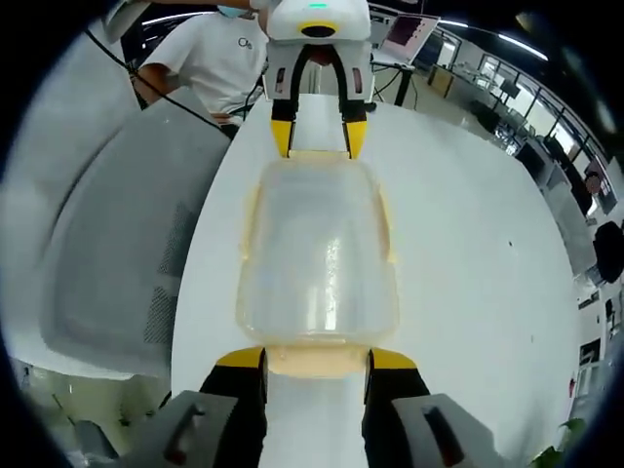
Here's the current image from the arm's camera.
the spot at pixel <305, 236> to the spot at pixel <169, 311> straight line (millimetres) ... 210
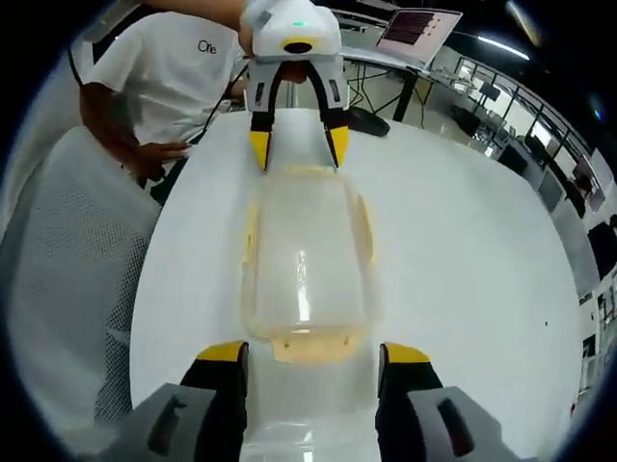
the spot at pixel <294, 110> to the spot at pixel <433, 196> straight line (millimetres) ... 309
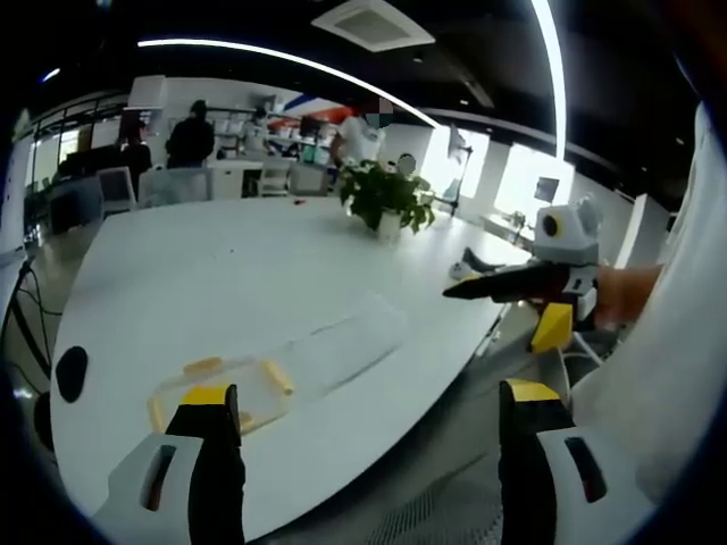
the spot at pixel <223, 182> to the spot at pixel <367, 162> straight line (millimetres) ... 2360
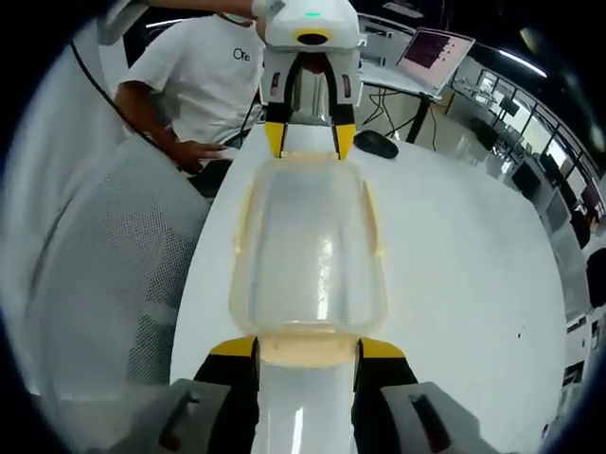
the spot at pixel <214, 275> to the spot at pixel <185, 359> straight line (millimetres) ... 116
